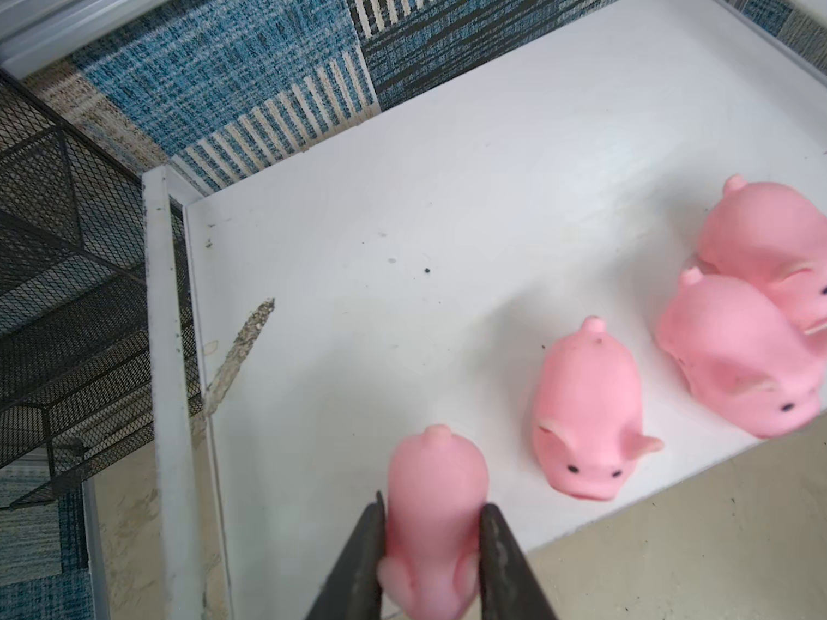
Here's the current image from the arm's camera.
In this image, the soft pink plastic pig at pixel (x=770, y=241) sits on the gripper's right.
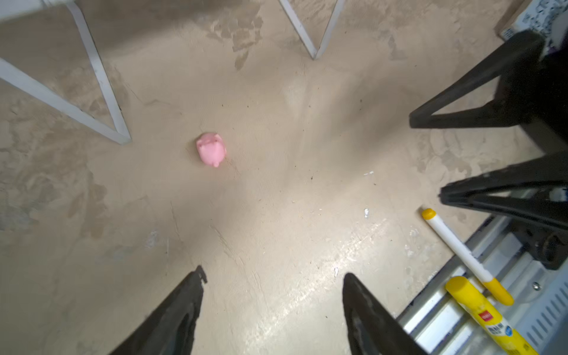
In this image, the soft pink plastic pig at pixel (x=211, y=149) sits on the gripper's left.
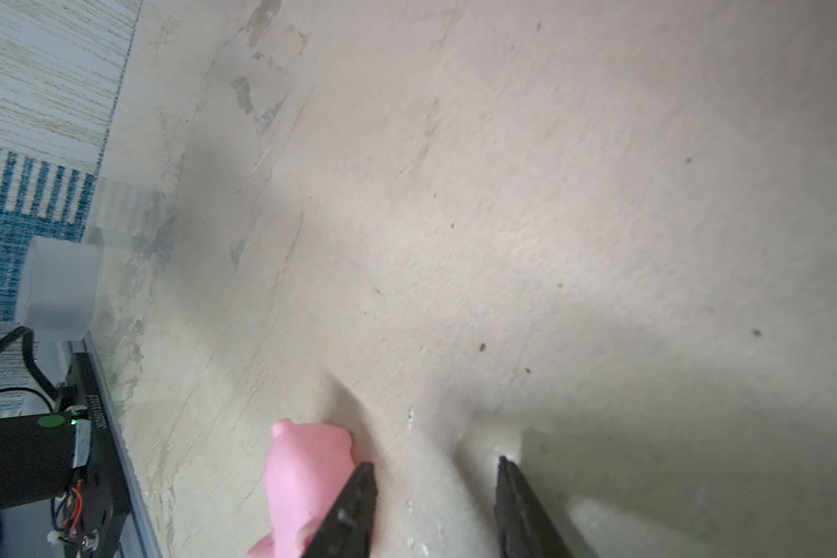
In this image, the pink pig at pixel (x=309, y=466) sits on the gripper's left.
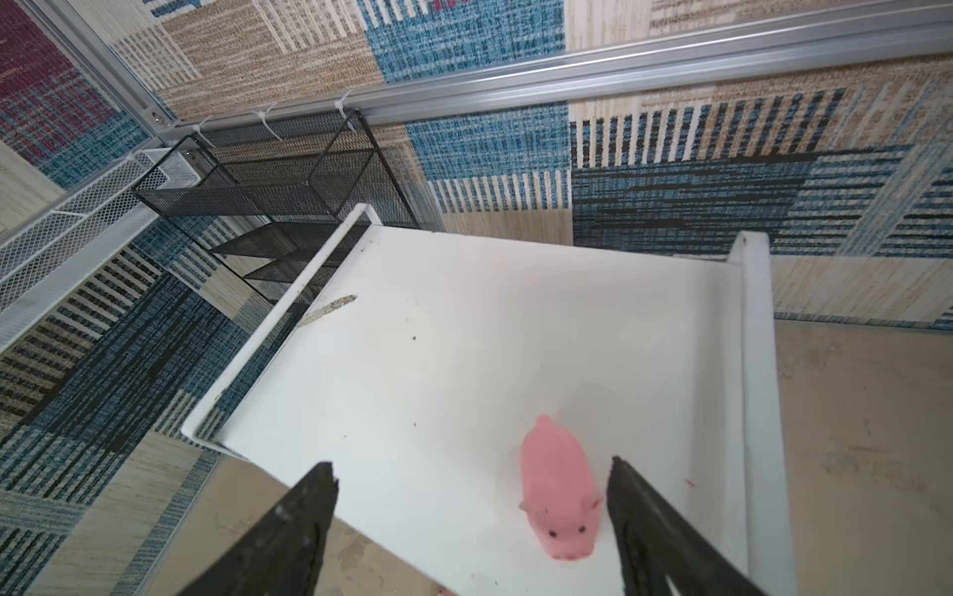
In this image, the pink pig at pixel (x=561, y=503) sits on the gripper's right.
